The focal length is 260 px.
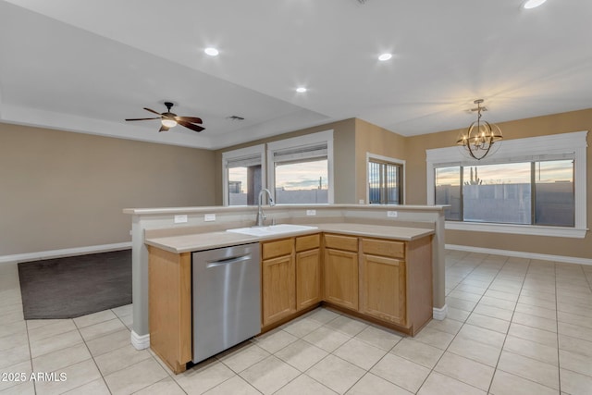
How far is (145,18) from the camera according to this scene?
2137 mm

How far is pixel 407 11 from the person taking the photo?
2123 mm

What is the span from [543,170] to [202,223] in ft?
20.3

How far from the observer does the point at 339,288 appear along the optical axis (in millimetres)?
2781

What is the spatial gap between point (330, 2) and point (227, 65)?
137 cm

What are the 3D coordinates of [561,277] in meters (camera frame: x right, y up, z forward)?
(3.98, -1.19, 3.96)

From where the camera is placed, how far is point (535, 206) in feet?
16.9

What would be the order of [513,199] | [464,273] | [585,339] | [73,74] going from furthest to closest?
1. [513,199]
2. [464,273]
3. [73,74]
4. [585,339]

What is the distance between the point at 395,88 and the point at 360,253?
239 centimetres

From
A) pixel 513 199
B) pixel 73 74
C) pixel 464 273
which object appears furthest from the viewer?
pixel 513 199

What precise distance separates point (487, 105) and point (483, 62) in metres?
1.81

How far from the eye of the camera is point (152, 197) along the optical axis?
676 centimetres

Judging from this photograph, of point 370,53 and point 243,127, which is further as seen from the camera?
point 243,127

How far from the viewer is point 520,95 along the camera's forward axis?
3934mm

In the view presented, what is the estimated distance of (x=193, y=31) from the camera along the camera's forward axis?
2328 millimetres

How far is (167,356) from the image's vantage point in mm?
2002

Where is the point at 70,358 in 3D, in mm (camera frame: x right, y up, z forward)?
(-1780, -1272, 2094)

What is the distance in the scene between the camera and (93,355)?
7.00 ft

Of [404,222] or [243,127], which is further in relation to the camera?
[243,127]

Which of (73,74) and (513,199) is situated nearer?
(73,74)

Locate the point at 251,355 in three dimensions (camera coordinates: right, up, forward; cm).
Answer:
(-36, -127, 213)

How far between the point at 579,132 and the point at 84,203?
381 inches

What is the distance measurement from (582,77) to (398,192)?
3.60 m
